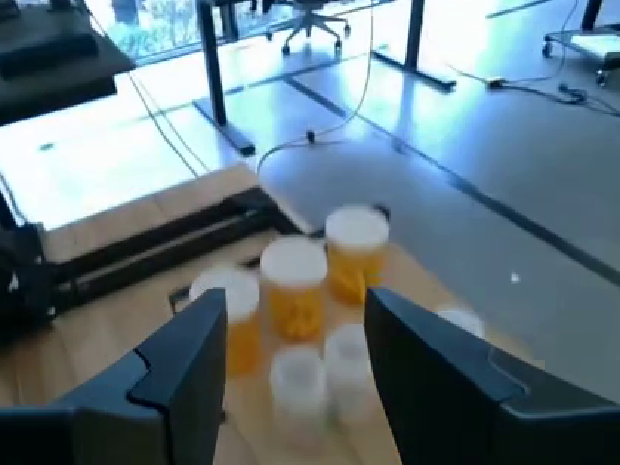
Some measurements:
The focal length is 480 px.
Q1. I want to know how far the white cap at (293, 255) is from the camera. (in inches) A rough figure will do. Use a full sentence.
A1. The white cap at (293, 255) has a depth from the camera of 13 in.

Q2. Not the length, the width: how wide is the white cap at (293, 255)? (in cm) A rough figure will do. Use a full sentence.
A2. From the image, the width of the white cap at (293, 255) is estimated at 4 cm.

